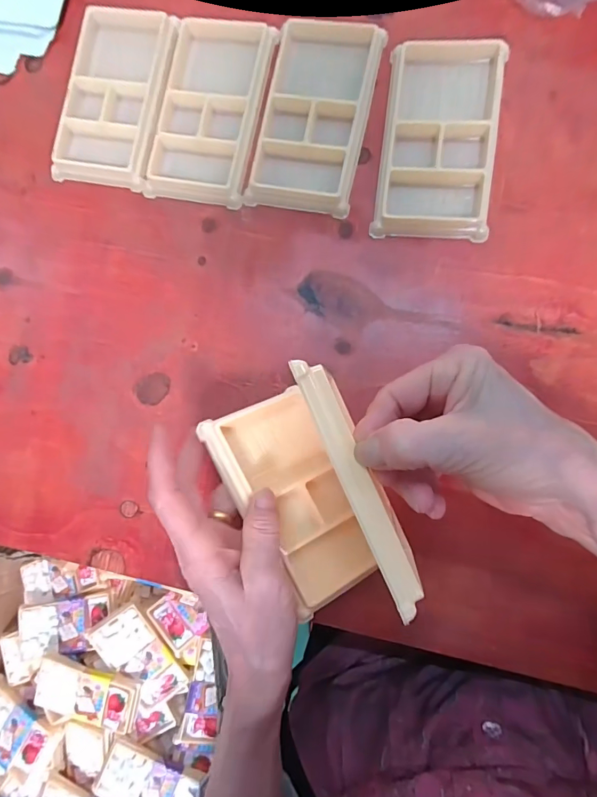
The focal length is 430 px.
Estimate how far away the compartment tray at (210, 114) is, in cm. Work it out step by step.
Endpoints: (231, 21), (190, 202)
Physical size ~ 14.1 cm
Apparent size = sqrt((231 - 190)**2 + (202 - 21)**2) = 186 px
Distance = focal length * physical size / apparent size = 430 * 14.1 / 186 = 32.6 cm
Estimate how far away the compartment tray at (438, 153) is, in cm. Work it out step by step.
Endpoints: (451, 40), (428, 238)
Physical size ~ 14.0 cm
Apparent size = sqrt((451 - 428)**2 + (238 - 40)**2) = 199 px
Distance = focal length * physical size / apparent size = 430 * 14.0 / 199 = 30.3 cm
